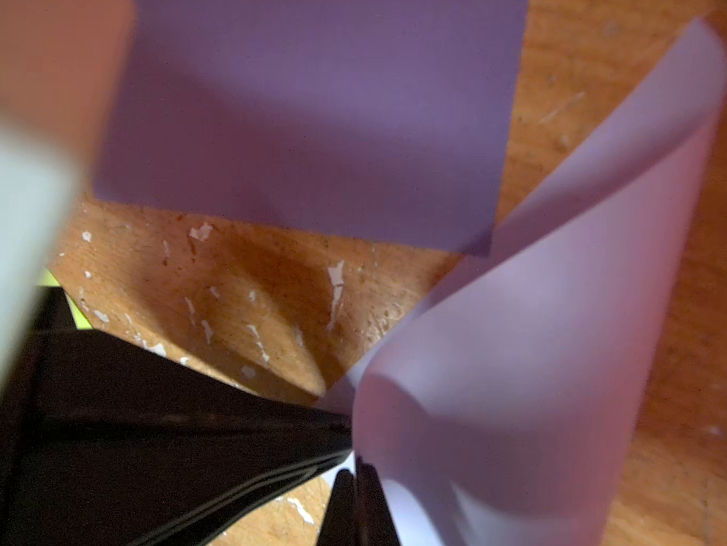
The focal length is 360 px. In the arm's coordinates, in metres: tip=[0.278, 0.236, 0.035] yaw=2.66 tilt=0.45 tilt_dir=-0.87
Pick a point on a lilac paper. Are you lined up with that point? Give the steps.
Lilac paper: pixel (315, 102)
Spot straight below the gripper: (378, 451)
Gap right in the image ≈ -0.023 m
Gap up in the image ≈ 0.091 m
Image right, in the arm's axes = (cos(yaw), sin(yaw)) = (cos(2.66), sin(2.66)) = (-0.886, 0.463)
Image up, in the arm's axes = (-sin(yaw), cos(yaw)) = (-0.463, -0.886)
Move = gap right × image right + gap up × image up = -0.023 × (-0.886, 0.463) + 0.091 × (-0.463, -0.886) = (-0.022, -0.091) m
Goal = tip + move = (0.278, 0.236) + (-0.022, -0.091) = (0.256, 0.145) m
Distance to move = √((-0.022)² + (-0.091)²) = 0.094 m
Lined up (within 0.02 m)? 0.094 ≥ 0.02, so no
